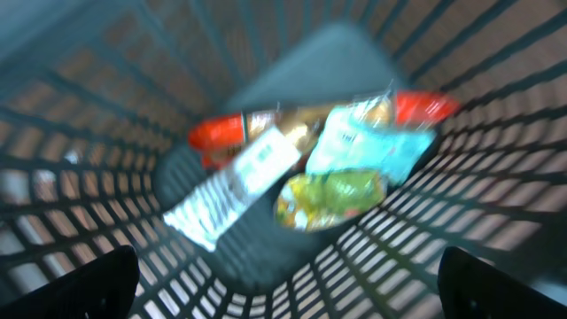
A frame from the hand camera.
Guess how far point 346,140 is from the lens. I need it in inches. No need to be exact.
Roughly 13 in.
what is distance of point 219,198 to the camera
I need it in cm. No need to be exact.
Roughly 33 cm.
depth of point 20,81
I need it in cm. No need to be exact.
Roughly 18 cm.
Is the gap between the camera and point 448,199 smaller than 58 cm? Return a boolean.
True
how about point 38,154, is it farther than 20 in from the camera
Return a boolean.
False
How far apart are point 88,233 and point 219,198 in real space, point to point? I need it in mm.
Roughly 129 mm.
